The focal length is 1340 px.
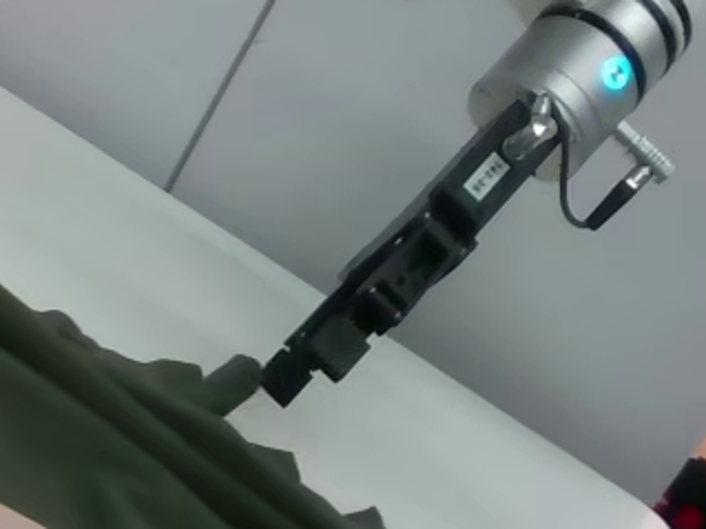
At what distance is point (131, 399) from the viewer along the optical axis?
1.613ft

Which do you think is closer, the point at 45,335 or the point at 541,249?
the point at 45,335

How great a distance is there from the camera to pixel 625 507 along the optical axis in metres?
0.812

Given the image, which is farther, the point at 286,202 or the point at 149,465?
the point at 286,202

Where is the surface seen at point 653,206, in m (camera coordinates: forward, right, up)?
(0.848, 0.182, 0.035)

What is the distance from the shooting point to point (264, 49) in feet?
2.874

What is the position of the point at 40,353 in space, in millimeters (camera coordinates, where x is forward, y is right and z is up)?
(492, -116, -33)

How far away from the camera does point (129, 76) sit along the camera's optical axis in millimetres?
893

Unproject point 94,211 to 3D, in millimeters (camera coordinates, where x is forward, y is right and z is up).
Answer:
(755, -146, 30)

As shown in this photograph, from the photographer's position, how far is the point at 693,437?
33.99 inches

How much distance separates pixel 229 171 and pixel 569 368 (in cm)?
25.4

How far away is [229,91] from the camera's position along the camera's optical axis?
88.4cm

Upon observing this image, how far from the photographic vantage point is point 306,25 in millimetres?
869

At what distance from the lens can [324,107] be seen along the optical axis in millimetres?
875

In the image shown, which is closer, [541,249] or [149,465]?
[149,465]

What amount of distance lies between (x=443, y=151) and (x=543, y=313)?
120mm

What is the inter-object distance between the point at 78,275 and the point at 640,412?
392 mm

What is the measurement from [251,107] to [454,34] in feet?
0.453

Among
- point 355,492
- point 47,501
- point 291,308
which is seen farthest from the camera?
point 291,308

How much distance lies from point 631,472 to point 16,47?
0.490 meters

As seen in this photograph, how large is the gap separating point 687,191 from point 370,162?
0.634 feet

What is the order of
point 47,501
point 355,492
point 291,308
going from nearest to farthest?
point 47,501
point 355,492
point 291,308

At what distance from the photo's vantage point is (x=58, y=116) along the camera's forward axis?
904 mm
